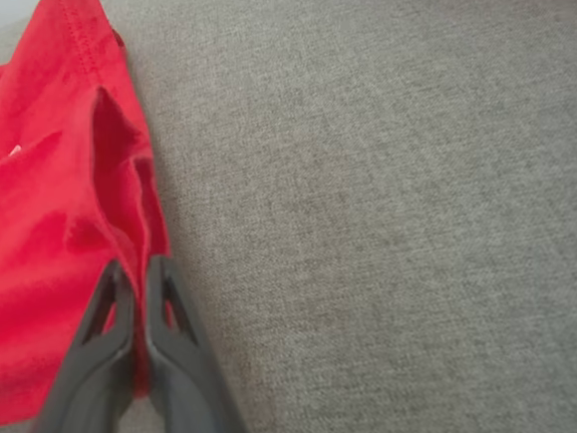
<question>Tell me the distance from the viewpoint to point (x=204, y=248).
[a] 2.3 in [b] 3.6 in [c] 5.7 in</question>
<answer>c</answer>
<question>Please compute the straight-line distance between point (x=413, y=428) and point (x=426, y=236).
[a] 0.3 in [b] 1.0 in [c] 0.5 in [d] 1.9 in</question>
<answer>d</answer>
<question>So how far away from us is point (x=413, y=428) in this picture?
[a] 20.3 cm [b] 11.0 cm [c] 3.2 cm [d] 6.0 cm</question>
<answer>b</answer>
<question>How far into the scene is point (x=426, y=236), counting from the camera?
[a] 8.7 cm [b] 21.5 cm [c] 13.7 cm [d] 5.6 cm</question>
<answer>c</answer>
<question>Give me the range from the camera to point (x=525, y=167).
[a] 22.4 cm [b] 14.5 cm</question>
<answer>b</answer>
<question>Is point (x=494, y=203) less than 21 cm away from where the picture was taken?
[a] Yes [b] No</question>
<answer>a</answer>
